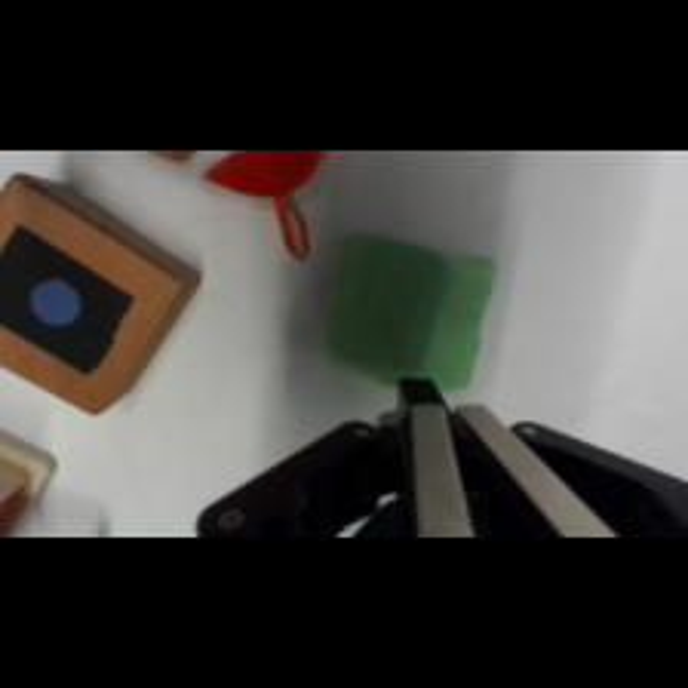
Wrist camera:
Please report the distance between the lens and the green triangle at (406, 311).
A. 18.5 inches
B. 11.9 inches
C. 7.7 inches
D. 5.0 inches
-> C. 7.7 inches
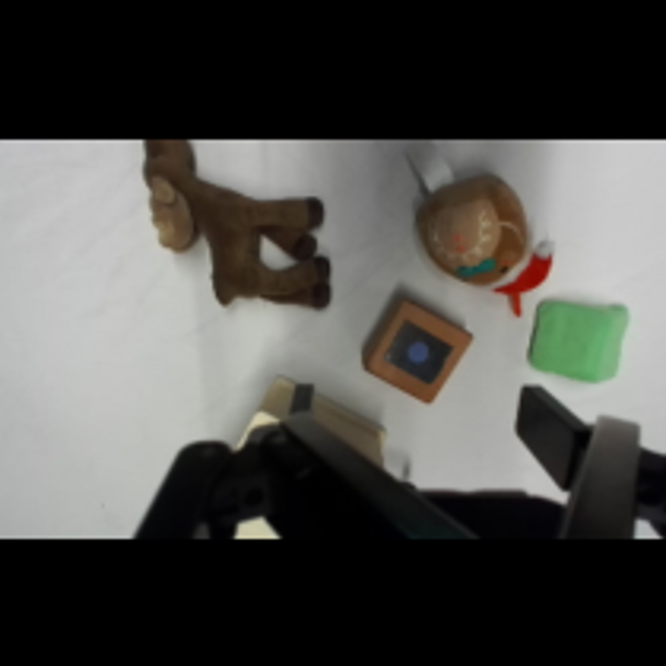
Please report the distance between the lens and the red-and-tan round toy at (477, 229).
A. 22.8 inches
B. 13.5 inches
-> B. 13.5 inches
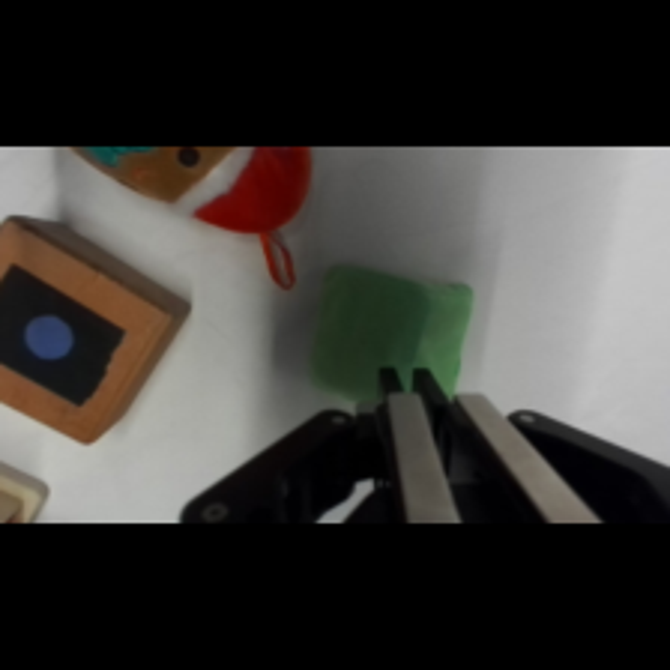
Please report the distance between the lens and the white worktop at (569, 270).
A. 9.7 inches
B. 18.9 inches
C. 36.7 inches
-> A. 9.7 inches
